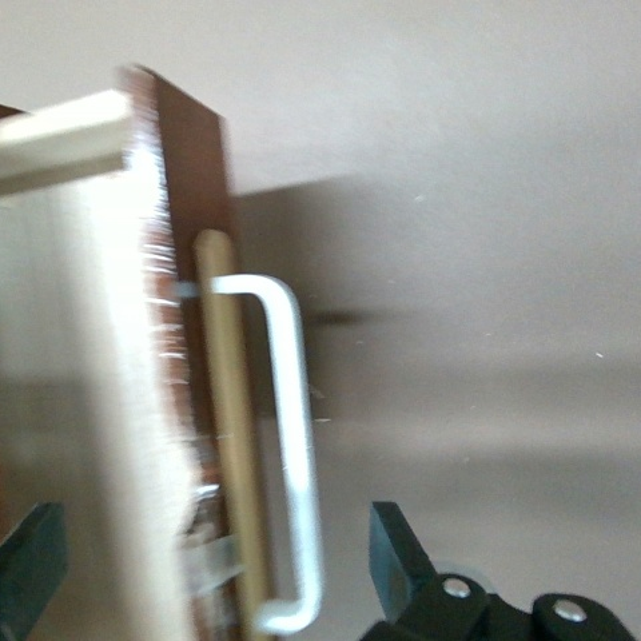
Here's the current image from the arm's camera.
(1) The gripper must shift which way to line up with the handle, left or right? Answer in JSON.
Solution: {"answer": "right"}
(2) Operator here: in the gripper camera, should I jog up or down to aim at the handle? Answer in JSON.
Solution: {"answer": "down"}
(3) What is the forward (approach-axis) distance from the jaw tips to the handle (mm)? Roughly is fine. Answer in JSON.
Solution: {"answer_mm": 64}
